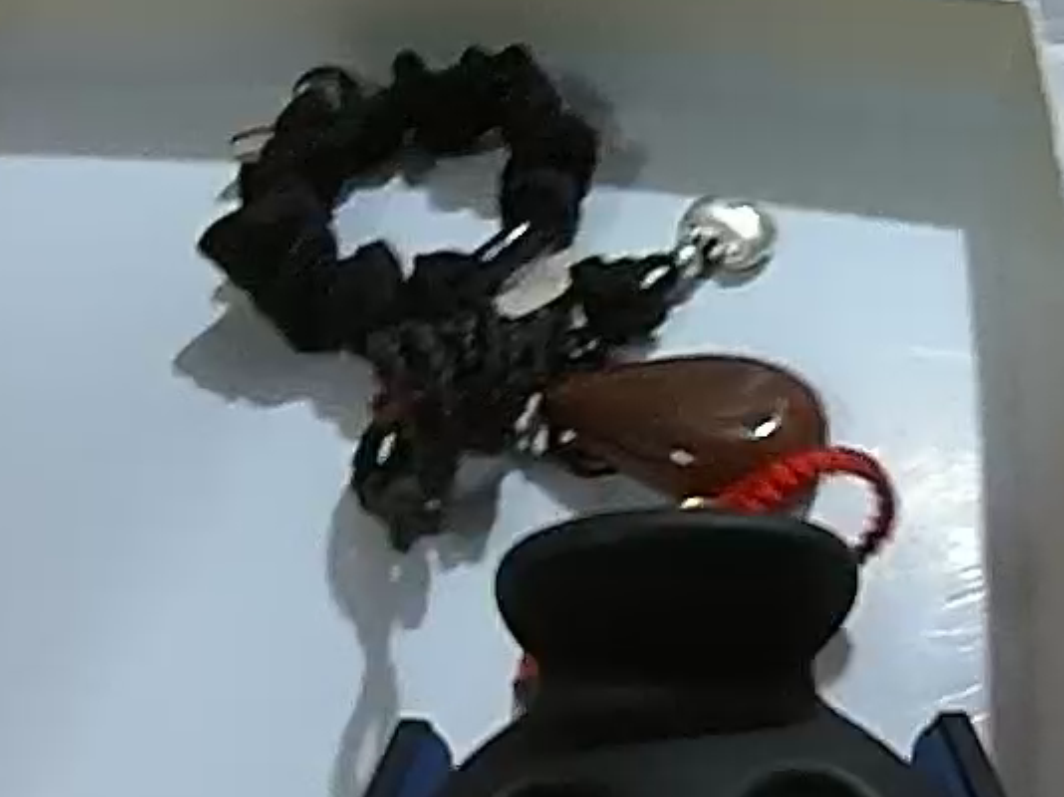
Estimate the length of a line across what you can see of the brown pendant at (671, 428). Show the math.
Actual span ≈ 3.9 cm
Endpoints: (546, 446), (822, 407)
Span in pixels = √((822 - 546)² + (446 - 407)²) = 279 px
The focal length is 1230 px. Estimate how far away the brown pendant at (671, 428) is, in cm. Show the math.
Distance from the camera = focal length · actual span / span in pixels = 1230 · 3.9 / 279 = 17.2 cm
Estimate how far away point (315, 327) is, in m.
0.184
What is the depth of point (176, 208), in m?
0.213
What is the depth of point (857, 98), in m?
0.210
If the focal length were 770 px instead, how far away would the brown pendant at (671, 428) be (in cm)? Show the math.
Distance from the camera = focal length · actual span / span in pixels = 770 · 3.9 / 279 = 10.8 cm
